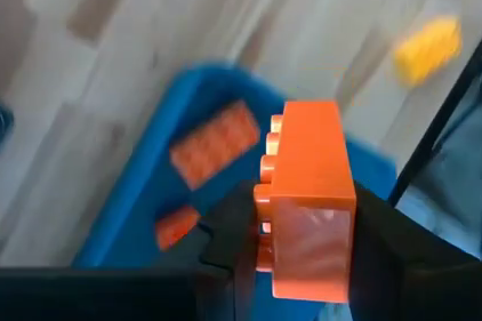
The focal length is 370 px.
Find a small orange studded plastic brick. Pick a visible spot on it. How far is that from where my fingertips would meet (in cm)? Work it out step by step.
Where the fingertips would meet: at (297, 197), depth: about 11.0 cm
Small orange studded plastic brick: at (206, 152), depth: about 26.7 cm
Forward = object depth - fingertip depth = 26.7 - 11.0 = 15.7 cm
Right of the fingertips: about -5.1 cm
Down from the fingertips: about -0.5 cm
Straight-line distance = sqrt(forward^2 + right^2 + down^2) = sqrt(15.7^2 + (-5.1)^2 + (-0.5)^2) = 16.5 cm
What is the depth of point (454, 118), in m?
0.399
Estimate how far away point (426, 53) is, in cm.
32.5
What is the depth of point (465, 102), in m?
0.392
